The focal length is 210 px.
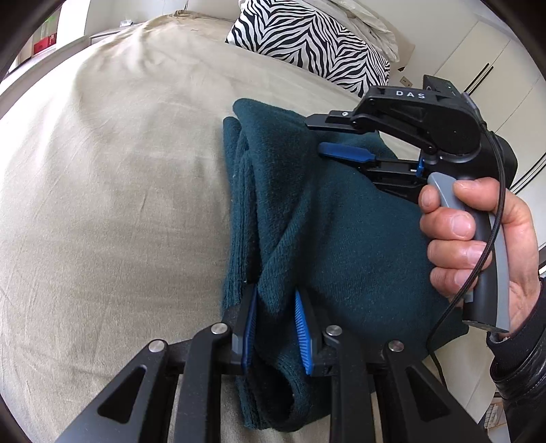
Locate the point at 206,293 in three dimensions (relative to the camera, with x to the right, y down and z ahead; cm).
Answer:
(-3.5, 3.1, 10.3)

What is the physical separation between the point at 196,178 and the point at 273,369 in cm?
12.9

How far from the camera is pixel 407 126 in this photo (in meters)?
0.127

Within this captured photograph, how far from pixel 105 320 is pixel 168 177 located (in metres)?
0.097

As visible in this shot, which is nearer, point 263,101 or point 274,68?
point 263,101

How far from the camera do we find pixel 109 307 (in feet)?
0.250

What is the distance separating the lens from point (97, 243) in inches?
3.38

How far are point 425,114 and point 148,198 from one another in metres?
0.207

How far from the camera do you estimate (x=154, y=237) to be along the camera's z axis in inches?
4.07

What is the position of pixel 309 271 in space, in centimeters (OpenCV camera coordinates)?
(2.1, 2.1, 12.0)

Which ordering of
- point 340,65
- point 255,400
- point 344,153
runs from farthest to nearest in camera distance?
point 340,65 > point 344,153 > point 255,400

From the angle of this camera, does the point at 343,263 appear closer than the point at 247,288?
No

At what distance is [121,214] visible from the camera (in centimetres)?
9.9

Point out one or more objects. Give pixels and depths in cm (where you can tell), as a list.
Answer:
- dark teal knit [328, 218]
- zebra pillow [307, 44]
- bed [113, 191]: 10.2 cm
- black sleeve [522, 361]

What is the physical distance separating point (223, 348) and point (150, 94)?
245 mm

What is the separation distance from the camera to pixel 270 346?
0.323 feet

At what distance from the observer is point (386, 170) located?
160 millimetres

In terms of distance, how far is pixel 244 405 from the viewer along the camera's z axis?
80mm
